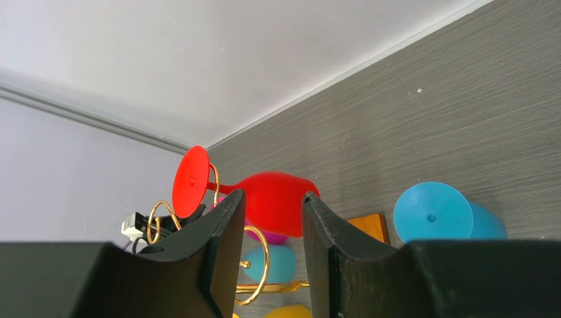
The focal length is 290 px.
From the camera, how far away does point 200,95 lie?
74.3 cm

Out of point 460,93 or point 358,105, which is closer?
point 460,93

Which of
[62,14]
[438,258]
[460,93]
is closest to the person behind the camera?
[438,258]

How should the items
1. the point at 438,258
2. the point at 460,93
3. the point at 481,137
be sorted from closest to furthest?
1. the point at 438,258
2. the point at 481,137
3. the point at 460,93

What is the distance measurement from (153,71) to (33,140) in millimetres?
379

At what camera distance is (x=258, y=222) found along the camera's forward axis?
32.3cm

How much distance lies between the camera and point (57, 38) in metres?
0.571

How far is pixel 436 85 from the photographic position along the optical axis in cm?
48.9

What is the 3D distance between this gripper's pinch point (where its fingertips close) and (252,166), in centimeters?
64.9

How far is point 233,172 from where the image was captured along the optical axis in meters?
0.852

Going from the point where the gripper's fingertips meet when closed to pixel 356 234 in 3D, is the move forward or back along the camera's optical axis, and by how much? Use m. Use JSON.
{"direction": "back", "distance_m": 0.063}

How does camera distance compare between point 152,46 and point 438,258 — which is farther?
point 152,46

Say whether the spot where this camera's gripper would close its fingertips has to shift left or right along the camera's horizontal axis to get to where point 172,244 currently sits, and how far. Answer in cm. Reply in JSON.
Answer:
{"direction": "left", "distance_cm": 2.5}

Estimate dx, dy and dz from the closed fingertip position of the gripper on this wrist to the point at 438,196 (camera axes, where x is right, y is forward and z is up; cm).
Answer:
(16.9, 14.1, -1.7)

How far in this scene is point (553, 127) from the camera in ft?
1.198

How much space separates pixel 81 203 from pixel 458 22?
0.955m

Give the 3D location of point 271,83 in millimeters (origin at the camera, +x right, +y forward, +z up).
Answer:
(-14, 700, 192)

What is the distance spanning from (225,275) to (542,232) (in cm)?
43.0

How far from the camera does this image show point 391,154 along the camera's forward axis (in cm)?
51.5

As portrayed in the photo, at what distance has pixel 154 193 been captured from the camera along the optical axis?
3.003 feet

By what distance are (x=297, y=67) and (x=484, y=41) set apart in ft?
1.140

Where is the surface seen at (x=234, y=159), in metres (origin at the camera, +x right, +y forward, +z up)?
(-0.129, 0.866, 0.007)

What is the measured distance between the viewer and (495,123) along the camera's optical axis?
411mm

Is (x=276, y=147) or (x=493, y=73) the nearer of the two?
(x=493, y=73)

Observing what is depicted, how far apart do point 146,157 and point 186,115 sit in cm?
22.2

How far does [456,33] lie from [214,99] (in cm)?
55.0

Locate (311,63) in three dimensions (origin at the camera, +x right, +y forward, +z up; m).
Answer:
(0.077, 0.636, 0.220)
